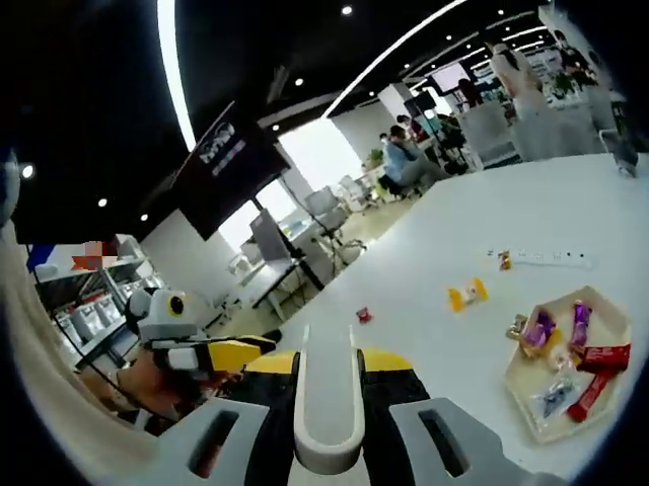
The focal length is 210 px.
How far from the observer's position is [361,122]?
207.17 inches

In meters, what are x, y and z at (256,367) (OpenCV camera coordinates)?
(-0.031, 0.050, 0.078)

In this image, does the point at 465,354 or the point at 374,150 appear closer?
the point at 465,354

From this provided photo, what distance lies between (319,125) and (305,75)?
204.1 cm

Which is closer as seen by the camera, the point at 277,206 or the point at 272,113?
the point at 272,113

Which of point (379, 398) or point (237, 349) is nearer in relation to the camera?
point (379, 398)

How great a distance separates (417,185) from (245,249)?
2376 mm

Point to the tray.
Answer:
(521, 395)

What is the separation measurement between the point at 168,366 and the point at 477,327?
1.383 ft

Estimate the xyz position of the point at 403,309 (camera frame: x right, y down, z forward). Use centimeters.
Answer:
(16.0, 12.7, 43.0)

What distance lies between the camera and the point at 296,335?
0.582 meters

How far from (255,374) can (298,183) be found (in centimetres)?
499.3

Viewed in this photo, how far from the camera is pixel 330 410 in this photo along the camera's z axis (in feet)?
0.977

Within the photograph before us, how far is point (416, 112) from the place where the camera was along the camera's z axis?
3023 millimetres

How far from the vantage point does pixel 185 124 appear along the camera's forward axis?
162.2cm

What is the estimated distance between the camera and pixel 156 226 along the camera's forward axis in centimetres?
346.8

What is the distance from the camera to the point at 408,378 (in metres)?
0.073

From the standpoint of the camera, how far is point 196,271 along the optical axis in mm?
3818
